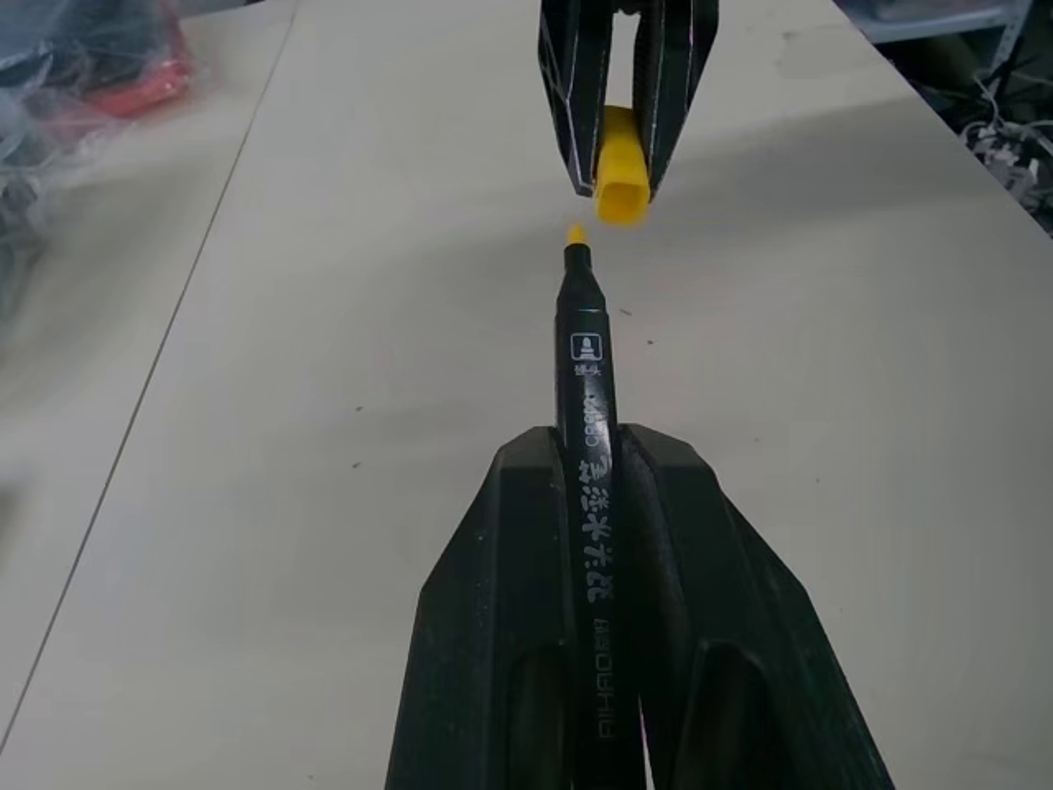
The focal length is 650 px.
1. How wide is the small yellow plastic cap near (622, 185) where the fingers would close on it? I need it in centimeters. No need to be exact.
Around 1 centimeter, I'd say.
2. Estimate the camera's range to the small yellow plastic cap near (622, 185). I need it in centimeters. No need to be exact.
Roughly 14 centimeters from the viewpoint.
